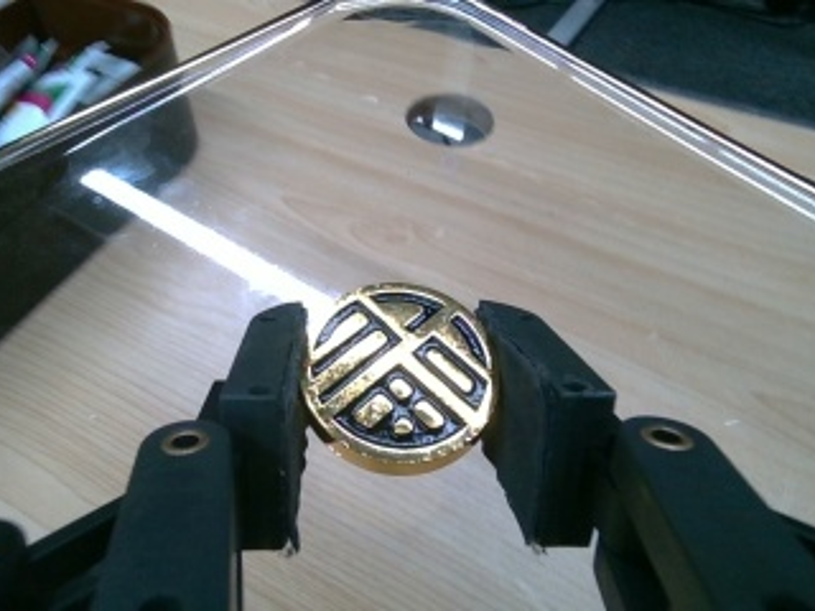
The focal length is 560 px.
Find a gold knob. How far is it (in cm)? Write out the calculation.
Position in the image: (398, 372)
Opposite edges: (398, 283), (398, 472)
Size in the image = 472 - 283 = 189 px
Real size ≈ 3.2 cm
Distance from the camera = focal length · real size / size in the image = 560 · 3.2 / 189 = 9.5 cm
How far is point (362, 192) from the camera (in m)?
0.284
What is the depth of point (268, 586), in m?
0.177
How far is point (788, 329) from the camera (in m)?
0.231
